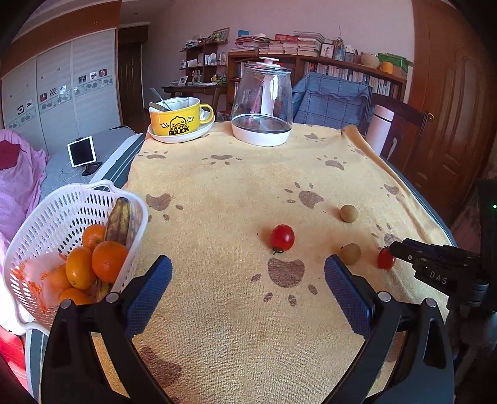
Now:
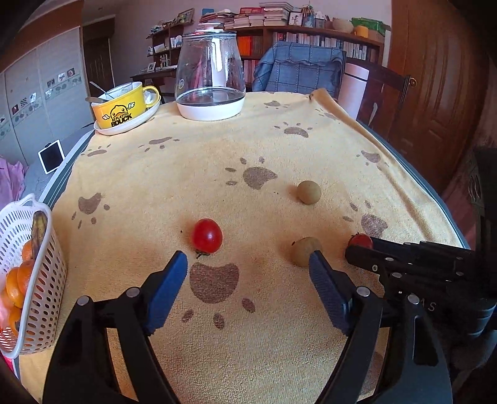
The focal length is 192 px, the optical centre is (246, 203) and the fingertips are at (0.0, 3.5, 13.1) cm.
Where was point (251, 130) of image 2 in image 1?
[299, 159]
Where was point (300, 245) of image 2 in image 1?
[347, 248]
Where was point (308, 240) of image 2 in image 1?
[353, 245]
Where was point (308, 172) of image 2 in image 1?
[346, 198]
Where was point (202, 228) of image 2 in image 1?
[281, 231]
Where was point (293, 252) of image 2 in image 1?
[341, 254]
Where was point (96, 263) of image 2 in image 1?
[176, 253]
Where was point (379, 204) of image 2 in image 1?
[396, 227]
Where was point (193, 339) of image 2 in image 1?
[273, 314]
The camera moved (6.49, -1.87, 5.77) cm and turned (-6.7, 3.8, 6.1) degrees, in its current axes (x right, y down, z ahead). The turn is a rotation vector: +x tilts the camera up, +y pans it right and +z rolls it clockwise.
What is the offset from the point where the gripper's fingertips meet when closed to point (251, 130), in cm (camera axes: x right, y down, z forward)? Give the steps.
Match in image 1: (299, 159)
Lens distortion: too large to triangulate
Depth ≈ 31.9 cm
Right of the camera ≈ 0.9 cm
Down from the camera ≈ -12.8 cm
From the fingertips = (right, down, depth) − fingertips = (0.9, -12.8, 31.9) − (0.0, 3.5, 13.1) = (0.9, -16.3, 18.8) cm
Between the fingers? no
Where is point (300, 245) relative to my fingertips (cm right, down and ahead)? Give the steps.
Match in image 1: (347, 248)
Lens distortion: too large to triangulate
Depth ≈ 15.2 cm
Right of the camera ≈ 4.5 cm
Down from the camera ≈ 3.4 cm
From the fingertips = (right, down, depth) − fingertips = (4.5, 3.4, 15.2) − (0.0, 3.5, 13.1) = (4.5, -0.1, 2.1) cm
Between the fingers? no
